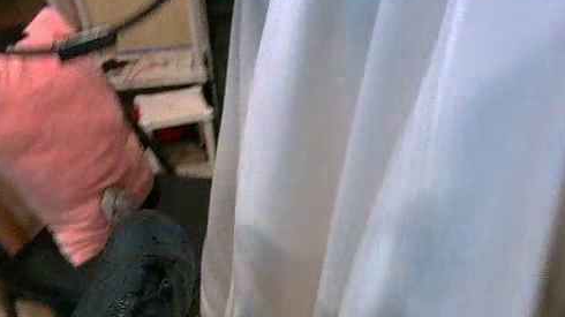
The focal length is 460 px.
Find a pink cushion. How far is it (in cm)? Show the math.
Location: (42, 117)
Edges: (1, 170), (111, 89)
Span in pixels = sqrt((111 - 1)^2 + (170 - 89)^2) = 137 px
Physical span: about 24.1 cm
Distance = focal length * physical span / span in pixels = 460 * 24.1 / 137 = 80.9 cm
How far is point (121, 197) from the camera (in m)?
0.84
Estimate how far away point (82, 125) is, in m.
0.79
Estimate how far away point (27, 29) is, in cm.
81.5
